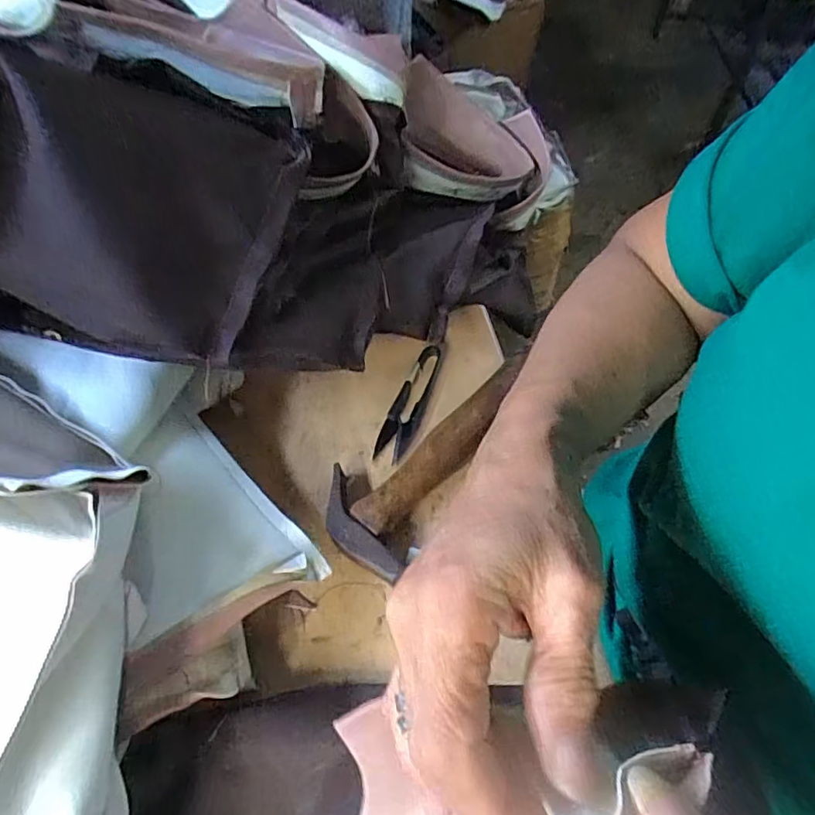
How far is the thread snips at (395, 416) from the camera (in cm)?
41.0
